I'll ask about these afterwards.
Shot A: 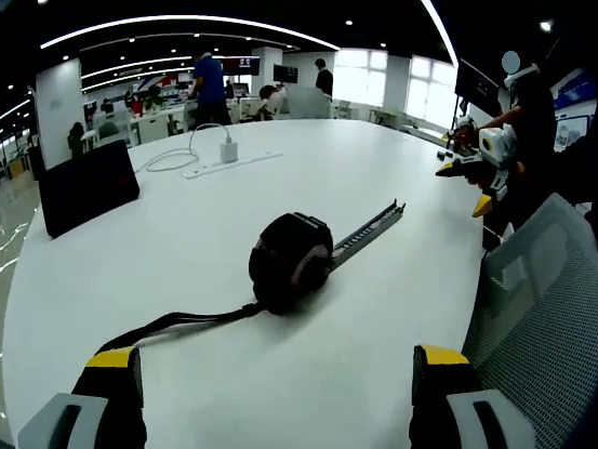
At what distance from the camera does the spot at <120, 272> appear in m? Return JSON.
{"result_m": 0.23}
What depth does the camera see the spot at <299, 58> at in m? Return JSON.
{"result_m": 6.03}
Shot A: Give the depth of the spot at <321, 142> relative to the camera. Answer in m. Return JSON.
{"result_m": 0.86}
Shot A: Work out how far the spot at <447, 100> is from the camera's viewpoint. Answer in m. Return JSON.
{"result_m": 3.82}
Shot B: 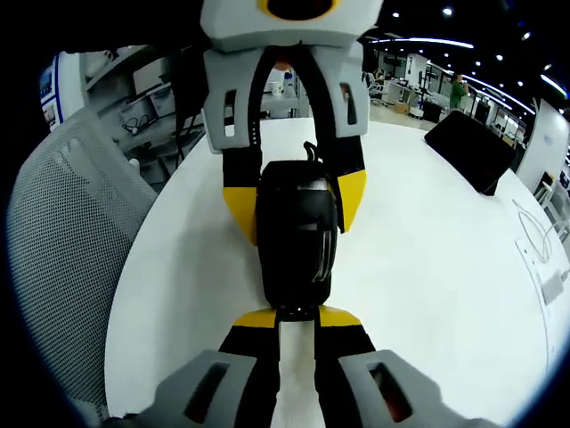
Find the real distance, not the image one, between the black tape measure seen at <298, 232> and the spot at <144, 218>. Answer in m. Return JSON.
{"result_m": 0.26}
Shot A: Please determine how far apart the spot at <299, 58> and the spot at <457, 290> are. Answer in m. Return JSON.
{"result_m": 7.93}
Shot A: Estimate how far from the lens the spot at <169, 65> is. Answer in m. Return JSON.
{"result_m": 4.63}
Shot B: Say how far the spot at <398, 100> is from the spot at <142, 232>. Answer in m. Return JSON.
{"result_m": 5.37}
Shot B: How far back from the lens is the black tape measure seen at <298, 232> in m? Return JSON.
{"result_m": 0.09}
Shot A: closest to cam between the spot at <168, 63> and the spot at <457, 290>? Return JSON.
{"result": "spot at <457, 290>"}
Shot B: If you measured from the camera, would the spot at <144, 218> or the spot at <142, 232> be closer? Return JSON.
{"result": "spot at <142, 232>"}
